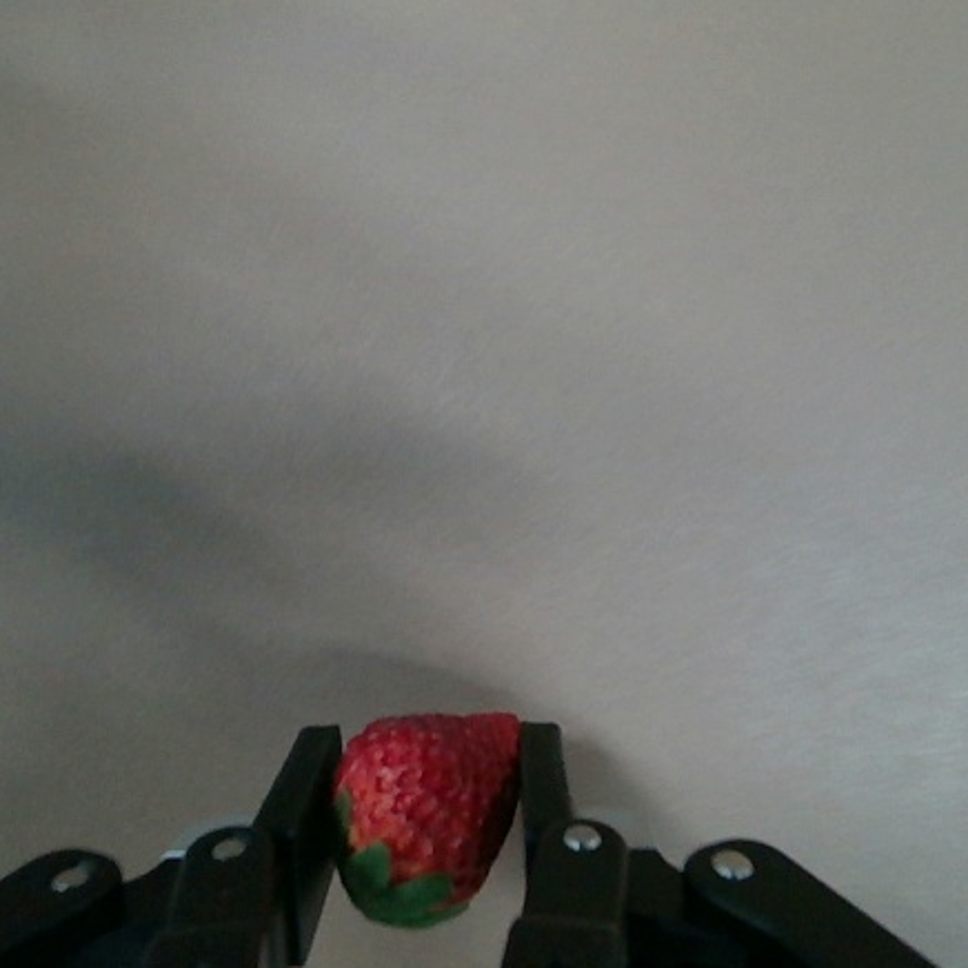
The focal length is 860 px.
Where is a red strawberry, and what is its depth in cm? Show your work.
Position in the image: (427, 782)
Edges: (427, 716), (427, 924)
Size in the image = 924 - 716 = 208 px
True size ~ 3.1 cm
Depth = focal length * true size / size in the image = 860 * 3.1 / 208 = 12.8 cm
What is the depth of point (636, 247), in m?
0.186
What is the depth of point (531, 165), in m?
0.190
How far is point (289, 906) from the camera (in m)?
0.123
